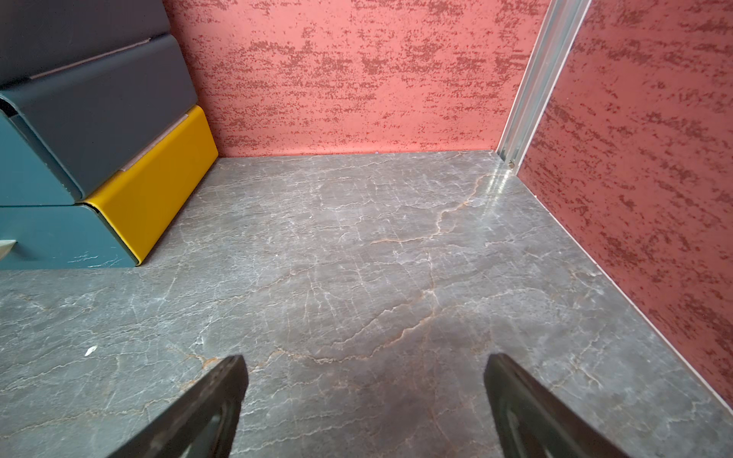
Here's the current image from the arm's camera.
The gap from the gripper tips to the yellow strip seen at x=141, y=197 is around 27.0 cm.
